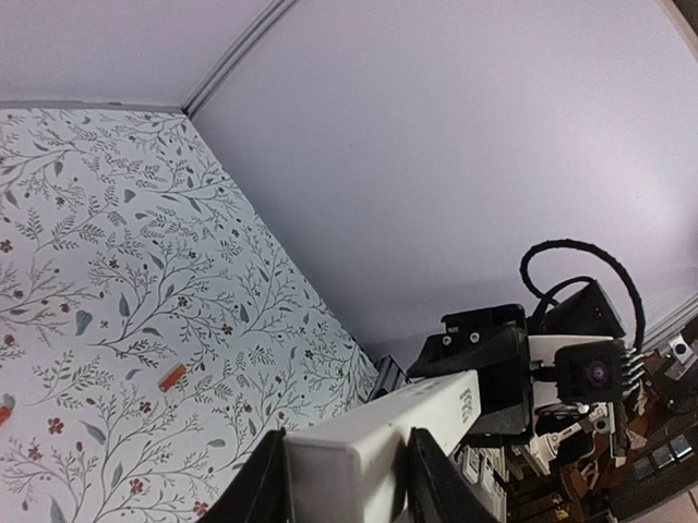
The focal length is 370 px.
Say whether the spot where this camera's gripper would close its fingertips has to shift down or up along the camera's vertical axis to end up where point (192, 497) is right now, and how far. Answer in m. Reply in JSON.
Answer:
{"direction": "down", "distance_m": 0.198}

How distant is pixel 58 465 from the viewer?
0.738 feet

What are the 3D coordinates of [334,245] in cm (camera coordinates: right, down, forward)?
(-2.4, -2.2, 77.3)

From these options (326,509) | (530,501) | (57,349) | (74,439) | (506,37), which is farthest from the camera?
(530,501)

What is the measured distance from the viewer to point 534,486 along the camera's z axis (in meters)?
2.050

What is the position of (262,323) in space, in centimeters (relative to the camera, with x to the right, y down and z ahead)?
(-13.0, 10.4, 56.5)

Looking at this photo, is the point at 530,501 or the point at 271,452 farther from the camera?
the point at 530,501

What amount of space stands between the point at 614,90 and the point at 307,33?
620 mm

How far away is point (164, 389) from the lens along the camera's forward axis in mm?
363

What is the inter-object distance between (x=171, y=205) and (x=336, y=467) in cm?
56.4

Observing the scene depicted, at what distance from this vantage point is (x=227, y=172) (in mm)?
806

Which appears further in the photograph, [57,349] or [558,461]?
[558,461]

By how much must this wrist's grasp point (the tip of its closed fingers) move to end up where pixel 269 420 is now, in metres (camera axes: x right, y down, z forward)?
(-0.102, 0.167, 0.367)

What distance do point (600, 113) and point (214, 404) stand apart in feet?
2.576

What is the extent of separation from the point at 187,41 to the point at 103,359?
58.1 cm

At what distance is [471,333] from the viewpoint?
0.232 metres

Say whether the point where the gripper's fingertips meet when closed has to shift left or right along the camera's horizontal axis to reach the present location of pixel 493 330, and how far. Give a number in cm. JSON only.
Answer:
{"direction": "right", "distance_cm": 9.4}

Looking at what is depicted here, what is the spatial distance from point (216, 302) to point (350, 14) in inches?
23.53

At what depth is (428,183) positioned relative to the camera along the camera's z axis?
684 mm

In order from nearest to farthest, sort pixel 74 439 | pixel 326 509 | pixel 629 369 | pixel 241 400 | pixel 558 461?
pixel 326 509, pixel 629 369, pixel 74 439, pixel 241 400, pixel 558 461

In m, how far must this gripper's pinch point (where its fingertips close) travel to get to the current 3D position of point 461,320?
0.184

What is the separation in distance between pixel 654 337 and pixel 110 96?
1.188 meters

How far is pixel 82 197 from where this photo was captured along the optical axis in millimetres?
410

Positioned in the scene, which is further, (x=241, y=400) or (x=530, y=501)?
(x=530, y=501)

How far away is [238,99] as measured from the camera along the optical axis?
0.756 meters

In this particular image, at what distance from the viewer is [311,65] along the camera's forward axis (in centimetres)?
69.0

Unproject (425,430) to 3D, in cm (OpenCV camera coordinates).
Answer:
(2.2, 4.8, 9.3)
